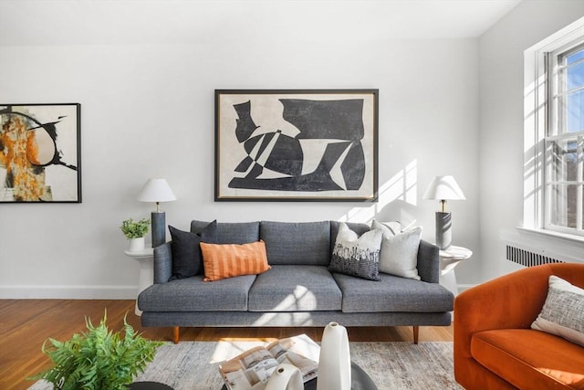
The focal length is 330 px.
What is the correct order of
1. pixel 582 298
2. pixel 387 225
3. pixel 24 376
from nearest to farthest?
1. pixel 582 298
2. pixel 24 376
3. pixel 387 225

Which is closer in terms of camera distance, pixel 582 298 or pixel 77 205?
pixel 582 298

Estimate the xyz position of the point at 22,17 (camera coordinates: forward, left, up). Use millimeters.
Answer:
(3037, 2461, 1616)

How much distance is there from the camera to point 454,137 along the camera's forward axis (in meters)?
3.48

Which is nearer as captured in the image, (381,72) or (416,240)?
(416,240)

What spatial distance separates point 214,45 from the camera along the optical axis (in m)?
3.52

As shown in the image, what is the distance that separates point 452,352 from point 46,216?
4.09 meters

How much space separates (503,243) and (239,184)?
8.56 feet

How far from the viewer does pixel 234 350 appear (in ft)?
8.04

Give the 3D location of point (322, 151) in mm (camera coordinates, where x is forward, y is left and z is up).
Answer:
(3457, -318, 455)

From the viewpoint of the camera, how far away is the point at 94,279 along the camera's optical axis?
3.58 metres

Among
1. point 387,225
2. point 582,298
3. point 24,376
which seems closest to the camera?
point 582,298

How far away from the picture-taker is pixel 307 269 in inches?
115

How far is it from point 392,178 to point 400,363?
6.05 ft

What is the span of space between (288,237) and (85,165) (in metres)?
2.33

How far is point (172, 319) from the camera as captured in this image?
2.45 metres

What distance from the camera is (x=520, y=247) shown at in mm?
2838

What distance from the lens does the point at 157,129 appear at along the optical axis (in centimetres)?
354

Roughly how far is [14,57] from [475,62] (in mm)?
4907

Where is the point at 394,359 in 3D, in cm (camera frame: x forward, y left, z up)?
(232, -71, -114)

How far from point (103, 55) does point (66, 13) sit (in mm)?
591

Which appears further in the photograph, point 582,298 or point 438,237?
point 438,237

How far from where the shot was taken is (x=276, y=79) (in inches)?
138
